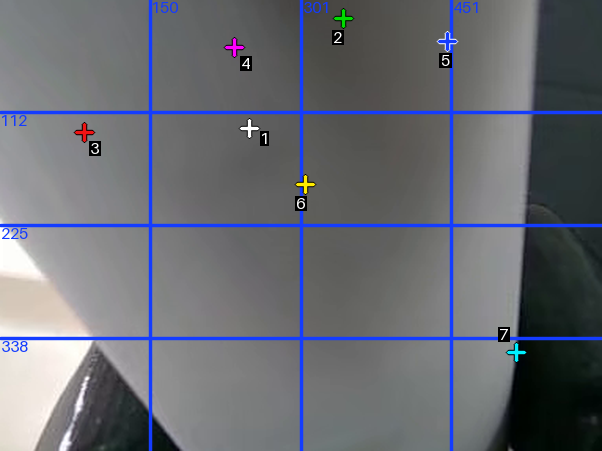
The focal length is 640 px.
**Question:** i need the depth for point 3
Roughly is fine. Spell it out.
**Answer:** five centimetres

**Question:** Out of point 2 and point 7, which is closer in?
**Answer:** point 2

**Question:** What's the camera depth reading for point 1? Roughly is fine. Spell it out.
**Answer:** five centimetres

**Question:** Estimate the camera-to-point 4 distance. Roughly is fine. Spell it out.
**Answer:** four centimetres

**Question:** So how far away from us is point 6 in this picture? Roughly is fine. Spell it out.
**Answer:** five centimetres

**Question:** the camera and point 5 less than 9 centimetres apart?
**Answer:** yes

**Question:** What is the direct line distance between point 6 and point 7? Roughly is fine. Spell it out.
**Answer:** three centimetres

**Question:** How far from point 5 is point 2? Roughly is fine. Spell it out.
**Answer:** one centimetre

